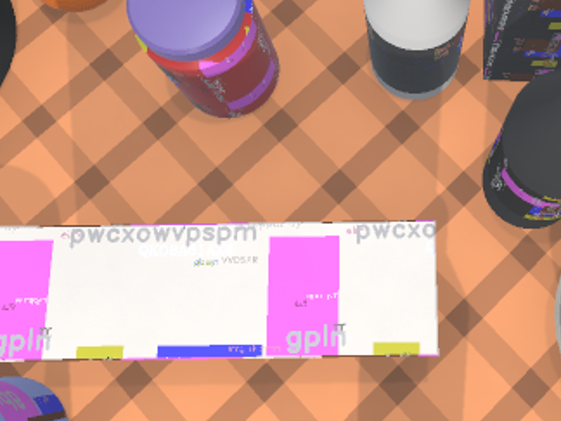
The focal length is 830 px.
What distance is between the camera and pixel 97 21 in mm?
570

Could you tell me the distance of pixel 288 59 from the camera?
1.795 feet

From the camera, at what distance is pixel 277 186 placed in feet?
1.758

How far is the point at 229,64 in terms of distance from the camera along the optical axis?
0.452 m

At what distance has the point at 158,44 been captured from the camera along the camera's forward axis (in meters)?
0.426

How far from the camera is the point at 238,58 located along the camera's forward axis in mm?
452
